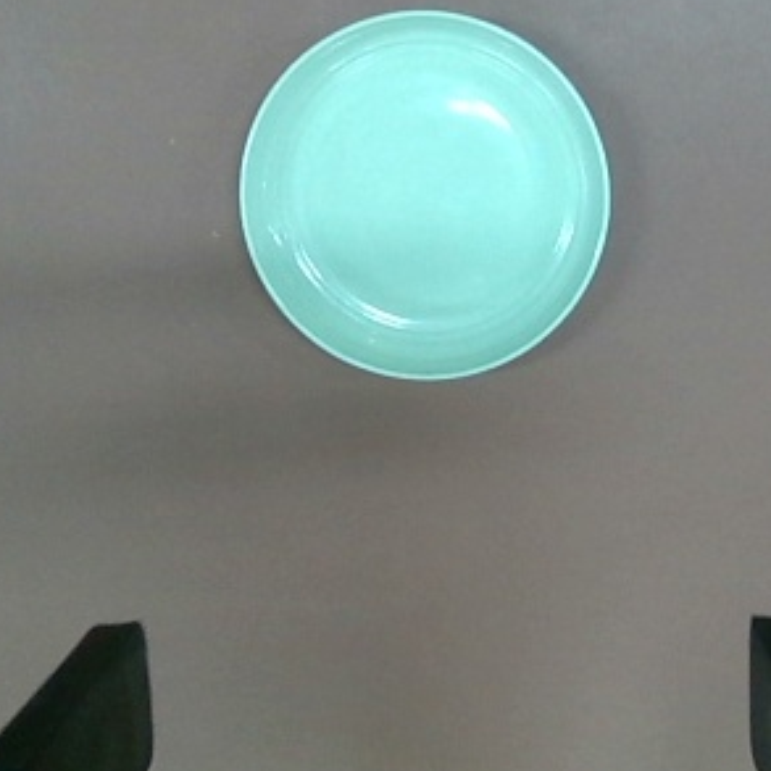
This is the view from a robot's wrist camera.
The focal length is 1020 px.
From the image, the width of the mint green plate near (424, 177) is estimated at 20 cm.
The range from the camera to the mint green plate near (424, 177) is 56 cm.
